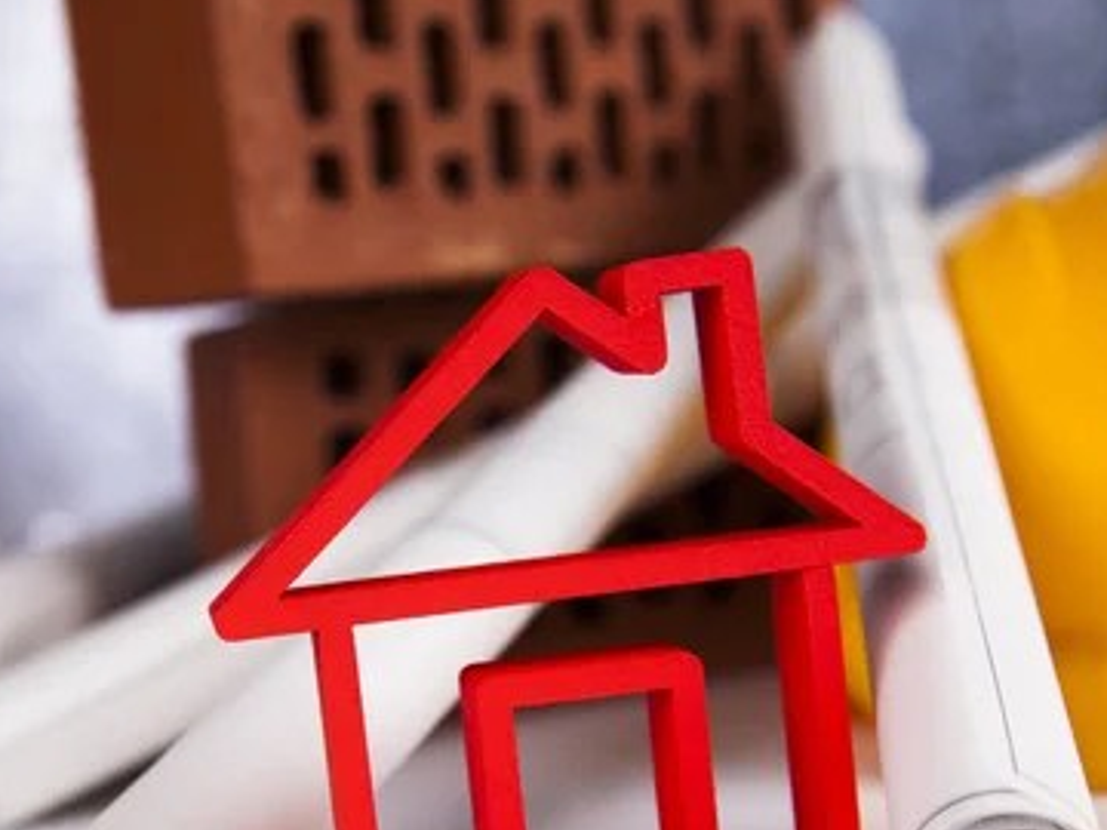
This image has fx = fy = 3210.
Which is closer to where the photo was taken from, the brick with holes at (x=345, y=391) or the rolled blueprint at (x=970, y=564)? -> rolled blueprint
